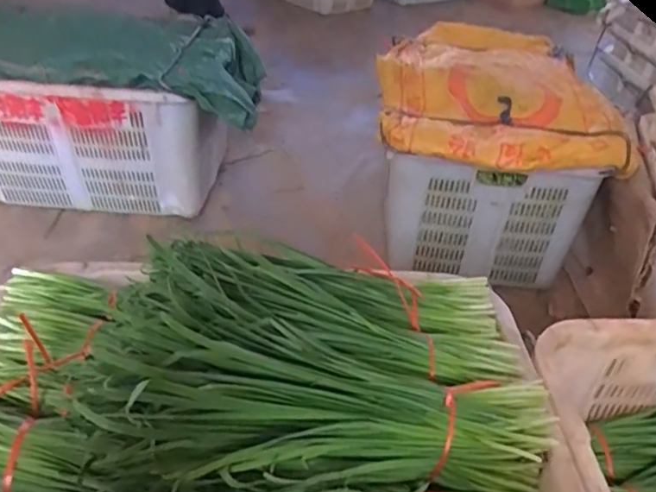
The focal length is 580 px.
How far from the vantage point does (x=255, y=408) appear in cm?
51.5

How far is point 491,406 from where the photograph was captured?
0.597m

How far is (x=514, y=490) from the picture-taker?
60.1 cm

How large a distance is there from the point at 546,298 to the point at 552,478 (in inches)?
30.10

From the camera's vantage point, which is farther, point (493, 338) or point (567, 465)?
point (493, 338)

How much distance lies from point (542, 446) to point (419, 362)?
0.488 ft

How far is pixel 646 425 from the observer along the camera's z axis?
0.791m

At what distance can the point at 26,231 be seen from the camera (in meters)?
1.186

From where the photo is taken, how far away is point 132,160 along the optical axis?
113.8 cm

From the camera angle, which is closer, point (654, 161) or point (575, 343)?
point (575, 343)

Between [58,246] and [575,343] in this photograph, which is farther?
[58,246]

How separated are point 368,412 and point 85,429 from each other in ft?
0.858

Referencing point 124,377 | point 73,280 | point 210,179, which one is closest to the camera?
point 124,377

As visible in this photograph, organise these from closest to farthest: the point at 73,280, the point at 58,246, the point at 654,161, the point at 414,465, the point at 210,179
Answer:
1. the point at 414,465
2. the point at 73,280
3. the point at 654,161
4. the point at 58,246
5. the point at 210,179

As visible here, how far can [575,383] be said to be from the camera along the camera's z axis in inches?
30.36

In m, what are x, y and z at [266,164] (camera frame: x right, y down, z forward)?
(-0.158, -0.208, 1.485)

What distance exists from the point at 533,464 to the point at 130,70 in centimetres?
87.1

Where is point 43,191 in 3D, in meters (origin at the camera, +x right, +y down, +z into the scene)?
(-0.568, -0.109, 1.165)

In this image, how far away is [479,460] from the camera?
58.1cm

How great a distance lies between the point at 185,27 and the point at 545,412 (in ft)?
3.214

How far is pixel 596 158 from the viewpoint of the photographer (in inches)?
41.76

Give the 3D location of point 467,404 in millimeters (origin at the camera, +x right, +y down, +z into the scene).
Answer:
(141, 160, 588)

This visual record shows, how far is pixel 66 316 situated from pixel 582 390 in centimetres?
66.9
